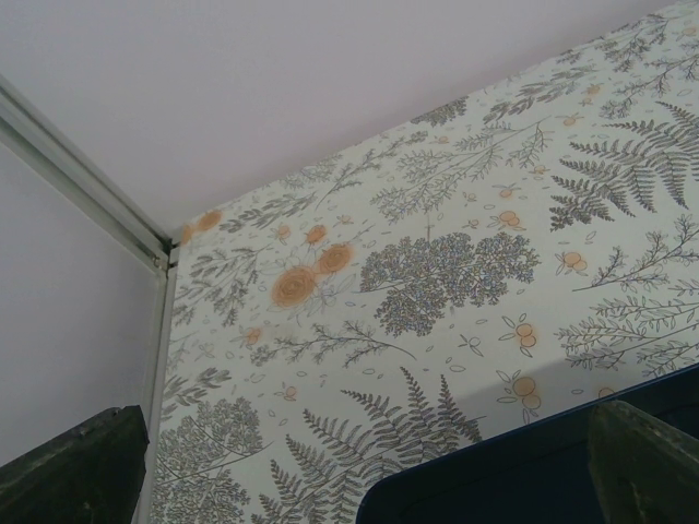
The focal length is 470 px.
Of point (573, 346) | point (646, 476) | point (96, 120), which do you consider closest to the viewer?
point (646, 476)

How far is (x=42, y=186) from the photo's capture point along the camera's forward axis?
0.419 metres

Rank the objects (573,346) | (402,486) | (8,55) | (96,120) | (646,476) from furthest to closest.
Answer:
(96,120) > (8,55) > (573,346) > (402,486) > (646,476)

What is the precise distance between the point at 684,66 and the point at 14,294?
1.803 ft

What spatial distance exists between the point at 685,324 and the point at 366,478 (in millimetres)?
199

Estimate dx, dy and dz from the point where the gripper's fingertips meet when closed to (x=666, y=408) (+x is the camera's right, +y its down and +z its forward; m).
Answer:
(0.145, 0.034, 0.121)

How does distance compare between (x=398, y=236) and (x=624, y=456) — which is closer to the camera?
(x=624, y=456)

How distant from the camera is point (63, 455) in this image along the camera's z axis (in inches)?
2.82

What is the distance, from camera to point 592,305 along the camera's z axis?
0.932 feet

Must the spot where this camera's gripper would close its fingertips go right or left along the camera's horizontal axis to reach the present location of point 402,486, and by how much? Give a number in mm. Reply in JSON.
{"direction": "right", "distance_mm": 22}

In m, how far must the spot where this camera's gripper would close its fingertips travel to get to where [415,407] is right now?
0.205

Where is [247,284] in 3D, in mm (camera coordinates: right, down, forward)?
(-89, 19, 414)

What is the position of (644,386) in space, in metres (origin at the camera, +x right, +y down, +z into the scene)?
(0.123, 0.052, 0.194)

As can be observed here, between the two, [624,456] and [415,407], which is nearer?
[624,456]

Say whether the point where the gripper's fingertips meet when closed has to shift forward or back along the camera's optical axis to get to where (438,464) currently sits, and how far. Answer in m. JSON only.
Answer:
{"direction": "forward", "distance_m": 0.119}

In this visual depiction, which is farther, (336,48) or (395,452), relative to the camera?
(336,48)

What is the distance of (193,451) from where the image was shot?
33.2cm

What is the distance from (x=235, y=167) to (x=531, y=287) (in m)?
0.322

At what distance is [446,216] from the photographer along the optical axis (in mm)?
373

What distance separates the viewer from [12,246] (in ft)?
1.201

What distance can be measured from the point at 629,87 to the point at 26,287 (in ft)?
1.657

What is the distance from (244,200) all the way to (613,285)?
1.153 feet

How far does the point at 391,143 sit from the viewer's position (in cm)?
45.5

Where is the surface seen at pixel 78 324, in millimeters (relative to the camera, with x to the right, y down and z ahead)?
(-228, 53, 398)

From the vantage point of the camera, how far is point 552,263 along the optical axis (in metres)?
0.312

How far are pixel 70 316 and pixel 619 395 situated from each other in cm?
40.0

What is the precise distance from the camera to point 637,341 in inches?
10.29
